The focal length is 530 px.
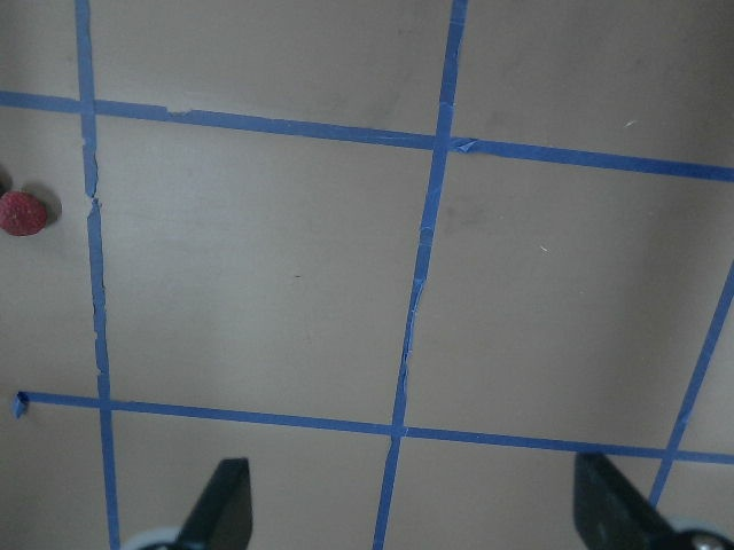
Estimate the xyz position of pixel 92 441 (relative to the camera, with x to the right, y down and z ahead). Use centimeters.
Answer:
(-23.5, 14.1, 45.2)

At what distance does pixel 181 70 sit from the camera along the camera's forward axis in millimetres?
354

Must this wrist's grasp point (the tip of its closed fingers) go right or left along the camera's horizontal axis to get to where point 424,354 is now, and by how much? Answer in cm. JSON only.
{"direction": "right", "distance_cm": 3.2}

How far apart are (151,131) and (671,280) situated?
1.292 feet

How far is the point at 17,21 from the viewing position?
0.34 metres

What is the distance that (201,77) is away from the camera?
13.97 inches

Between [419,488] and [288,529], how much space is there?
126 millimetres

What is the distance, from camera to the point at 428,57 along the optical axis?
351mm

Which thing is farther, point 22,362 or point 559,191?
point 22,362

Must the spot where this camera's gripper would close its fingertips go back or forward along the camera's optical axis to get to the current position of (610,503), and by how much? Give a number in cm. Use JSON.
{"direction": "back", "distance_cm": 3.7}

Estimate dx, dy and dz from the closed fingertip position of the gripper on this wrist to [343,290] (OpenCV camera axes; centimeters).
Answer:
(-3.2, -4.7, 24.5)

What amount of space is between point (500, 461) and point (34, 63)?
46.3cm

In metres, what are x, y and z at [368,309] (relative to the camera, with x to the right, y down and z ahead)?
(0.000, 0.026, 0.411)

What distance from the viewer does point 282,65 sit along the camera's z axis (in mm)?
352

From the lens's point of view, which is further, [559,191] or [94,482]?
[94,482]

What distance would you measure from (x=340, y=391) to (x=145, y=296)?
0.556ft

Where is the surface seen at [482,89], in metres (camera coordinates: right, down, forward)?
(0.076, -0.126, 0.358)

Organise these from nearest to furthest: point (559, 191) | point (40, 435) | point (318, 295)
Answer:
point (559, 191) → point (318, 295) → point (40, 435)

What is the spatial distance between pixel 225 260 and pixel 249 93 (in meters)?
0.12

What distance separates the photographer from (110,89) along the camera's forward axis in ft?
1.17

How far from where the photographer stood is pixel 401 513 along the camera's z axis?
0.48 m

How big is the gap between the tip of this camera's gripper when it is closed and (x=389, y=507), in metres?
0.35

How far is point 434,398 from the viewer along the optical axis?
1.434ft

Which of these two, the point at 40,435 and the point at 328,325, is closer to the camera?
the point at 328,325

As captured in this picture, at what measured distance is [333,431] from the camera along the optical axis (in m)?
0.45

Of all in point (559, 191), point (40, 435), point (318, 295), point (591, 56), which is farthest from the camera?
point (40, 435)

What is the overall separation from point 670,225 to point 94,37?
41.9 centimetres
